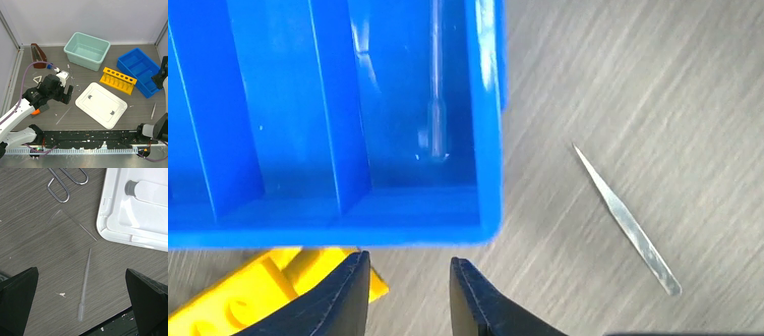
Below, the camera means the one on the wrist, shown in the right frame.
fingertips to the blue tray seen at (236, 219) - 15.7 centimetres
